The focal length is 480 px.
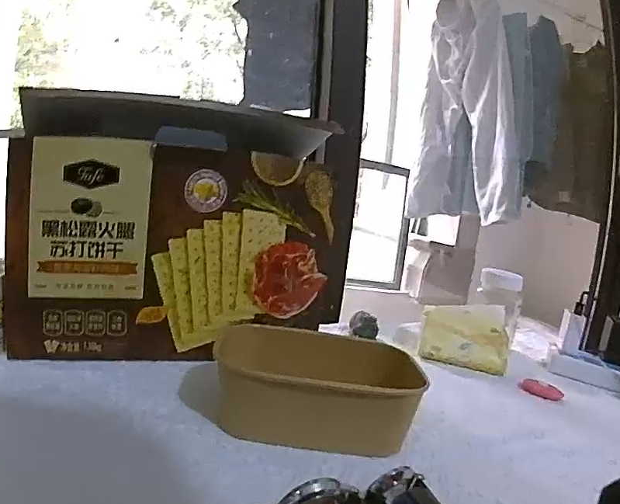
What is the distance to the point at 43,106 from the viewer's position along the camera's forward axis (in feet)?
1.269

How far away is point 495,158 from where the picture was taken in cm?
148.9

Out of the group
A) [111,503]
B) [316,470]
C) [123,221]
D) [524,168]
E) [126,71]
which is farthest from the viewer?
[126,71]

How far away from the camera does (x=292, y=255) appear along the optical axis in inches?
19.40

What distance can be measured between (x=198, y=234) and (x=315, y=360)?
0.524 ft

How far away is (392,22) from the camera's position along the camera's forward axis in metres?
2.360

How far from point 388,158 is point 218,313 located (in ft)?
7.823

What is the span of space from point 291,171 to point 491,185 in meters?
1.207

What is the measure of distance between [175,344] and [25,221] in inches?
7.45

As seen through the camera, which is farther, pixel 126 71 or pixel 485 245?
pixel 485 245

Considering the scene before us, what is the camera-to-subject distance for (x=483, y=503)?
0.936 feet

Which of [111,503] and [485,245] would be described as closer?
[111,503]

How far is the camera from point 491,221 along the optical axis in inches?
58.11

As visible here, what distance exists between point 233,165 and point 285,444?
0.846 feet

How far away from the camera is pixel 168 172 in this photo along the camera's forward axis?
42.0 cm

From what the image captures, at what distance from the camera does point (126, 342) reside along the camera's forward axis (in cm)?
42.7

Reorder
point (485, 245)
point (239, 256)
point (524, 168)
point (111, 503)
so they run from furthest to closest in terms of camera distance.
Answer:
point (485, 245)
point (524, 168)
point (239, 256)
point (111, 503)

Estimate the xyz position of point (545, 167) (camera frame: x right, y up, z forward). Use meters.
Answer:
(0.855, 0.335, 1.551)

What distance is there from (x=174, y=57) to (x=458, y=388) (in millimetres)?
2123

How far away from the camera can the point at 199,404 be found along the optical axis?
14.52 inches

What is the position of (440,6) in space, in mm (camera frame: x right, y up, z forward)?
(560, 968, 1656)

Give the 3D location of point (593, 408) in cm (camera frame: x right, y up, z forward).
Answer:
(36.2, -16.1, 49.3)

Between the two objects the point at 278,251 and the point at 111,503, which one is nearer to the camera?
the point at 111,503
